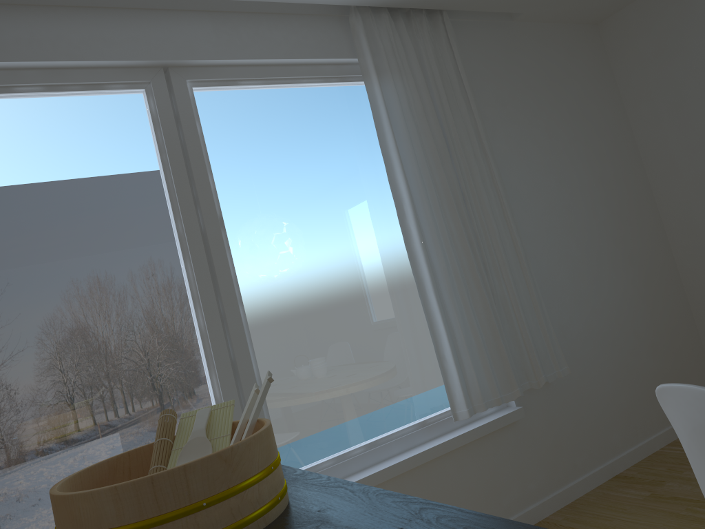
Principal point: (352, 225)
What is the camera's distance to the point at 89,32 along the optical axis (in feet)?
8.16

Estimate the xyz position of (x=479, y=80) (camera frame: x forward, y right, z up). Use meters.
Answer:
(3.54, 0.74, 0.85)

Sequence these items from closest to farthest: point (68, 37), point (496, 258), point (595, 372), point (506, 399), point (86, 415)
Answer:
point (86, 415) → point (68, 37) → point (506, 399) → point (496, 258) → point (595, 372)

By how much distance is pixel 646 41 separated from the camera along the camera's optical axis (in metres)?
3.99

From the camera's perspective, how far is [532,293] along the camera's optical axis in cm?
324

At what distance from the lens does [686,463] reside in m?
3.23

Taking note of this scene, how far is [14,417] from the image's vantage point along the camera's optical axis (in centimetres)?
213

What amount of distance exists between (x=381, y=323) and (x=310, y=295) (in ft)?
1.29

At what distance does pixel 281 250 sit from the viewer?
2.78 m

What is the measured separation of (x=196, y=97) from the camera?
2.75 meters

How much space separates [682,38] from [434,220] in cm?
215

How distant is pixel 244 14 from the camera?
2.87 m

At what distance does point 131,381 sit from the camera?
234 centimetres

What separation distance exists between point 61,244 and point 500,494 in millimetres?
2276

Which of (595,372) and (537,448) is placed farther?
(595,372)

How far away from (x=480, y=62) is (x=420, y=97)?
2.04ft

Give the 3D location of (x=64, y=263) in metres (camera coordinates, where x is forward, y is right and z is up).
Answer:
(2.32, -1.10, -0.14)

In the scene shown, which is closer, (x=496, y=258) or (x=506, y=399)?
(x=506, y=399)

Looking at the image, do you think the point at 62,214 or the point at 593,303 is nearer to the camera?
the point at 62,214

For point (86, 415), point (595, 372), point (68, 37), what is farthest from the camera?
point (595, 372)

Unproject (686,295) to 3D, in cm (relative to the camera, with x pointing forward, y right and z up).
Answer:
(402, 220, -46)

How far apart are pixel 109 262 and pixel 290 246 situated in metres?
0.78

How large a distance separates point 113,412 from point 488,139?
230 centimetres
